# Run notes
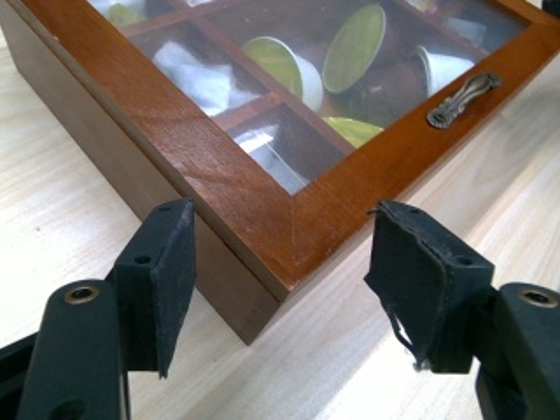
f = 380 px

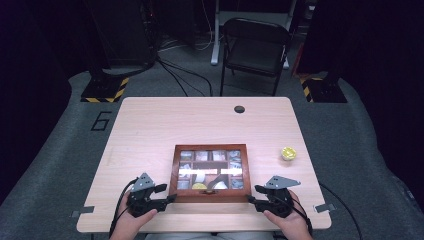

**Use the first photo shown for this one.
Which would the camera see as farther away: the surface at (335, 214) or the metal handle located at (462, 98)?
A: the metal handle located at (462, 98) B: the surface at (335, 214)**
A

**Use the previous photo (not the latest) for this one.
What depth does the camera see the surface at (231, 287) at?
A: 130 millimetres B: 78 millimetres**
A

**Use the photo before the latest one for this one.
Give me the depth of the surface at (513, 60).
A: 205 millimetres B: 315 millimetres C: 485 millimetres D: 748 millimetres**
A

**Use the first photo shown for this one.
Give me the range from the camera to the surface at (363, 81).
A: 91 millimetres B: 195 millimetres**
B

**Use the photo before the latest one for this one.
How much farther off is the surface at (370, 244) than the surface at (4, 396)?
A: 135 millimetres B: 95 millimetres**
A

